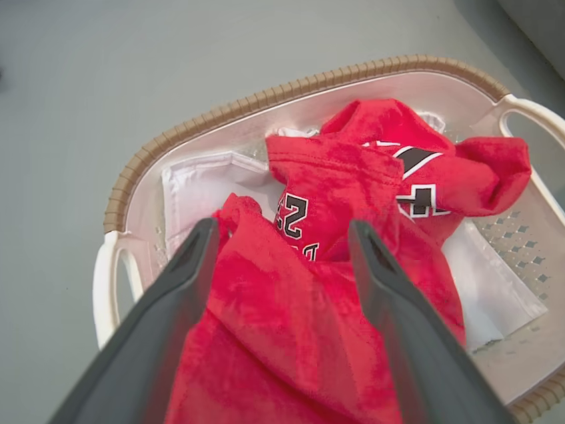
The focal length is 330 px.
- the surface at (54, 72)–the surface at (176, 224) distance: 32.8 centimeters
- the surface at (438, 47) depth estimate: 44.0 centimeters
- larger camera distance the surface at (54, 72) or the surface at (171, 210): The surface at (54, 72)
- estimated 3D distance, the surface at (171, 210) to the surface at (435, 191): 17.7 centimeters
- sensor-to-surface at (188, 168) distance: 22.9 centimeters
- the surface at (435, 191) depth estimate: 20.5 centimeters
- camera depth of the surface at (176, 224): 23.9 centimeters
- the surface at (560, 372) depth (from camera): 18.5 centimeters
